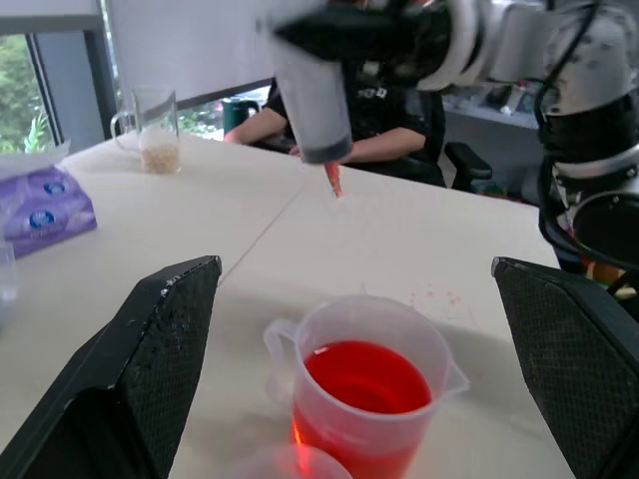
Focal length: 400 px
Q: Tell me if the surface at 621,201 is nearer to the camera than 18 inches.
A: yes
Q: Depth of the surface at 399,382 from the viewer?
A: That's 25.8 centimeters.
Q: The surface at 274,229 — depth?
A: I'd estimate 50.7 centimeters.
